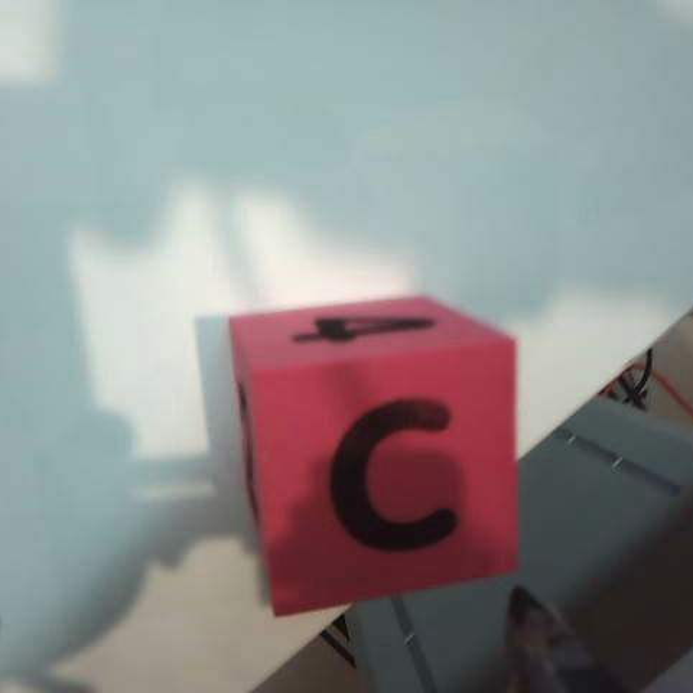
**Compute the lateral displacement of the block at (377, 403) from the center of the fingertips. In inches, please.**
Right 0.8 inches

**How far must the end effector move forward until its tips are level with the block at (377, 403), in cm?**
3.6 centimeters

